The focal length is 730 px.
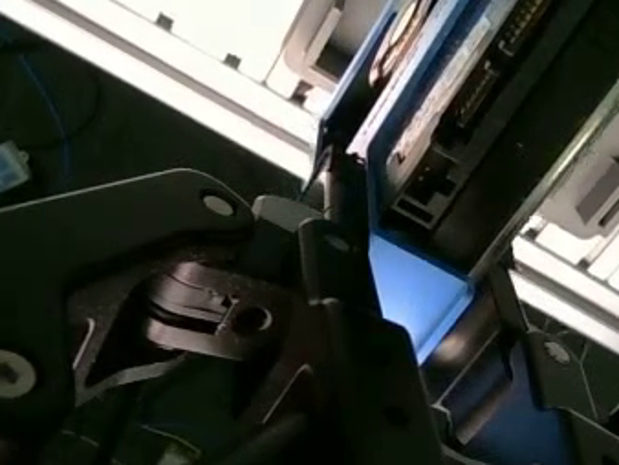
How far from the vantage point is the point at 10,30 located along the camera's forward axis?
47.69 inches

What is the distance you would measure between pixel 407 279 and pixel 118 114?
47.04 inches

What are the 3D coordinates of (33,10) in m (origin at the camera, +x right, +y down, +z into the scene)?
(-0.142, -0.115, 0.387)

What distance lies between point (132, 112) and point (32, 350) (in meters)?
1.23

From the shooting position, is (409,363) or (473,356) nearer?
(409,363)

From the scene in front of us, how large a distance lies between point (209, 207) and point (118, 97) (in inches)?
47.21

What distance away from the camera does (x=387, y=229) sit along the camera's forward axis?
13.9cm

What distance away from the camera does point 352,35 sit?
0.38 m

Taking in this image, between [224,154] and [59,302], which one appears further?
[224,154]

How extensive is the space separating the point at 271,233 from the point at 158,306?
0.90 inches

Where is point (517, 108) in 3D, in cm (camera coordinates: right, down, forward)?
(3.8, -2.2, 13.1)

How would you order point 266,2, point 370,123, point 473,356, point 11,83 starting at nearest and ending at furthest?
point 473,356 → point 370,123 → point 266,2 → point 11,83

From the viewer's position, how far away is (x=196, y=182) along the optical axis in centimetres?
11.5

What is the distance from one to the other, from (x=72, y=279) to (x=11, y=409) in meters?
0.02

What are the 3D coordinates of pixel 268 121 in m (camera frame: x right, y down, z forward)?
(-0.023, -0.061, 0.410)

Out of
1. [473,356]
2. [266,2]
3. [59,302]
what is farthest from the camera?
[266,2]

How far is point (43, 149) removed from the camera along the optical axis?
1293 millimetres

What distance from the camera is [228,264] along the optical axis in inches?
4.29

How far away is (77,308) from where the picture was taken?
8.9 centimetres

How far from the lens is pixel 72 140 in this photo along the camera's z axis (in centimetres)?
128.4

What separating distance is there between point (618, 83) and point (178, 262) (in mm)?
81

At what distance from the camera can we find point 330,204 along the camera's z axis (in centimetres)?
13.7

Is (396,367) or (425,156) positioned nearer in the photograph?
(396,367)
